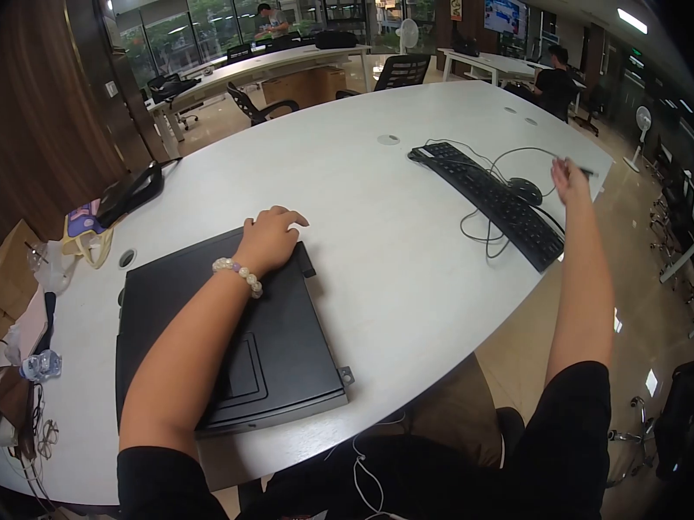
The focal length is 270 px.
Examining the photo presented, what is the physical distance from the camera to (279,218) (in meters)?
0.356

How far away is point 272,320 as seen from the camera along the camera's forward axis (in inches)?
11.81

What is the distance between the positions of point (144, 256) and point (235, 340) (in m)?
0.420

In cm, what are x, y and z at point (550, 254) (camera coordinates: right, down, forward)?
(40.8, -1.0, 41.4)

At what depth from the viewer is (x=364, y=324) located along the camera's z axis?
386 millimetres

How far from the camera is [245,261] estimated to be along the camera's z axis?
292mm

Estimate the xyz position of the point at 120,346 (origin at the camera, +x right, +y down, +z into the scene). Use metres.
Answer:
(-0.332, 0.131, 0.272)

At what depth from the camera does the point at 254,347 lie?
27.9 centimetres

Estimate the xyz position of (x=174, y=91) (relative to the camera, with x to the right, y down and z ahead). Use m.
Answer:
(-1.520, -1.546, 1.656)

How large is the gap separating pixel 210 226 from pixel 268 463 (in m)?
0.504

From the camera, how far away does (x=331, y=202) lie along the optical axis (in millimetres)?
555

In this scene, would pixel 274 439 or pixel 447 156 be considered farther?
pixel 447 156

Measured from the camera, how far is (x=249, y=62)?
1984mm

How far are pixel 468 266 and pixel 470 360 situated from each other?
11.96 inches

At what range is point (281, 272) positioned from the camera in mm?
337

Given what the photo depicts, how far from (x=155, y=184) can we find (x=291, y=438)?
786 mm

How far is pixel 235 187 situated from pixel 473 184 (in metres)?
0.576

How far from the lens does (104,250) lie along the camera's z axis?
0.508m

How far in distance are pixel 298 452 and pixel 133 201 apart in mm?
794
